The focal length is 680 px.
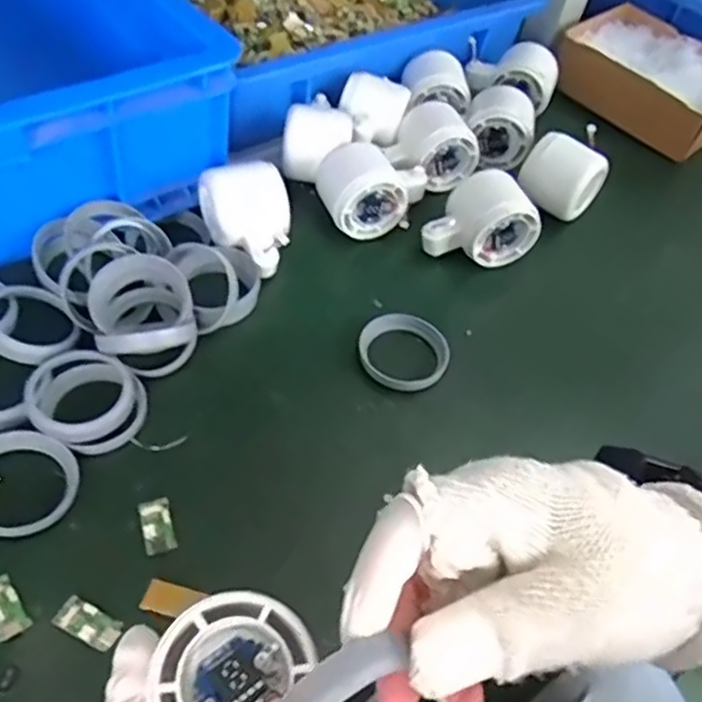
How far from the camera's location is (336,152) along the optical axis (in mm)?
530

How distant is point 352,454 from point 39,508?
179 mm

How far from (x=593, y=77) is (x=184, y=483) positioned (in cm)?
57.5

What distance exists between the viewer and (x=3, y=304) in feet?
1.440

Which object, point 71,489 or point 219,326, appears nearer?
point 71,489

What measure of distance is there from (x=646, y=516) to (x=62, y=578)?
278 mm

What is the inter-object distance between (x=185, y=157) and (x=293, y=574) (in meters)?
0.313

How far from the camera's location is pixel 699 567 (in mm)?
235

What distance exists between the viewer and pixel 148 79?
419 mm

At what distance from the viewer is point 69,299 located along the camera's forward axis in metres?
0.443

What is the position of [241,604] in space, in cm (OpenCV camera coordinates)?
(-3.9, 9.1, 24.2)

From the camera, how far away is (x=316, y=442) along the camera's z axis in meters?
0.421

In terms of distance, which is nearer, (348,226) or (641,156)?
(348,226)

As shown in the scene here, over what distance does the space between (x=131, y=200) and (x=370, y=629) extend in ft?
1.255

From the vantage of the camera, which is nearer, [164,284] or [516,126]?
[164,284]

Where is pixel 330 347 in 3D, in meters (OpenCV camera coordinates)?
(-0.014, -0.002, 0.460)

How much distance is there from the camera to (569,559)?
22.0 cm

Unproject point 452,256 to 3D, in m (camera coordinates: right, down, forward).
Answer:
(0.080, -0.074, 0.532)

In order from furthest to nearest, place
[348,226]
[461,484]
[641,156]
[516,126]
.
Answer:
[641,156] > [516,126] > [348,226] > [461,484]

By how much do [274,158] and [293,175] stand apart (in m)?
0.030

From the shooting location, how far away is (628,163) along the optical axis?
0.682m

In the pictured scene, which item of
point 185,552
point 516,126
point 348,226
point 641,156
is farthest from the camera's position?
point 641,156

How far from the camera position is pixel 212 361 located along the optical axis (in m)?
0.438
